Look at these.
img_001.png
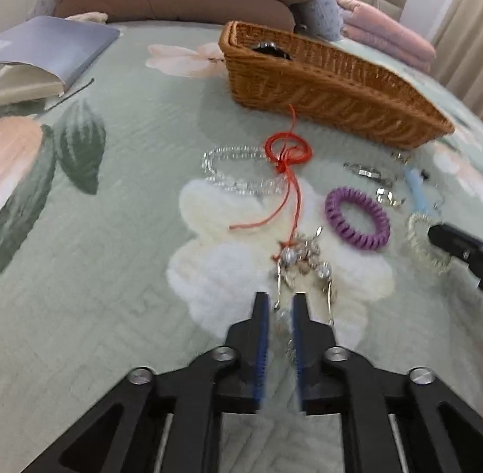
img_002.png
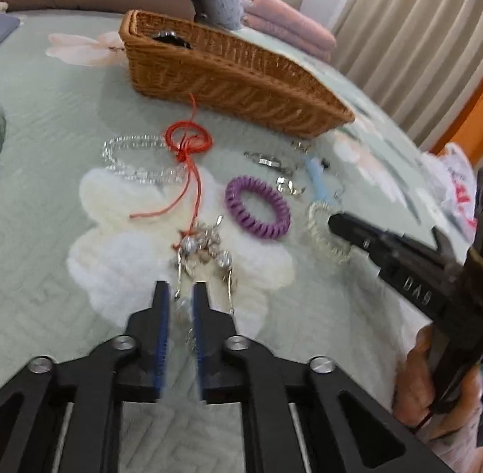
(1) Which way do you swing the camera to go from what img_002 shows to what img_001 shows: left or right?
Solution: left
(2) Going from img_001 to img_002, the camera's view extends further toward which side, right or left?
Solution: right
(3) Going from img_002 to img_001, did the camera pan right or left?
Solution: left
